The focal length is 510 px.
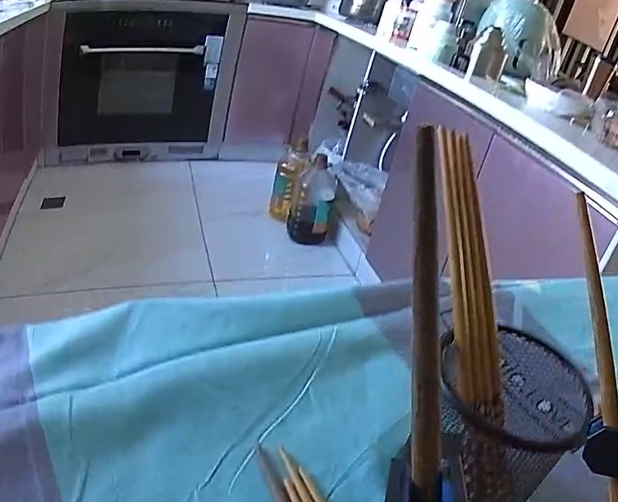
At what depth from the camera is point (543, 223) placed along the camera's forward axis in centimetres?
92.9

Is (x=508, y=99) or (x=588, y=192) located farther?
(x=508, y=99)

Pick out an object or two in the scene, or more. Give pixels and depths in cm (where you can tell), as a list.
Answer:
- mesh holder (519, 422)
- dark chopstick (425, 339)
- teal tablecloth (154, 438): 27.4 cm

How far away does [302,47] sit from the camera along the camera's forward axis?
7.610 feet

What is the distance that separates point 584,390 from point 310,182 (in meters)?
1.717

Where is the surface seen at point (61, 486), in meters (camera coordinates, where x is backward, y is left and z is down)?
(-0.233, 0.143, 0.117)

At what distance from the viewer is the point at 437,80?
4.238 ft

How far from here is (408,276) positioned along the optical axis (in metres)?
1.483

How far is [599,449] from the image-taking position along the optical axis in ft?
0.490

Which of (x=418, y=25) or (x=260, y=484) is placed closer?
(x=260, y=484)

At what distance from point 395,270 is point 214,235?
0.744m

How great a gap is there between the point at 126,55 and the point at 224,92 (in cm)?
51.9

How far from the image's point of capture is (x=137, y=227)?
189.6 centimetres

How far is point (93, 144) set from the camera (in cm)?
228.5

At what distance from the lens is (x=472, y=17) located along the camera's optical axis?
5.676ft

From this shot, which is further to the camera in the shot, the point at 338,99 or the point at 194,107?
the point at 194,107

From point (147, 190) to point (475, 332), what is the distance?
82.70 inches

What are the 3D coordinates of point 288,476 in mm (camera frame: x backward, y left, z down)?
(-269, 15, 126)
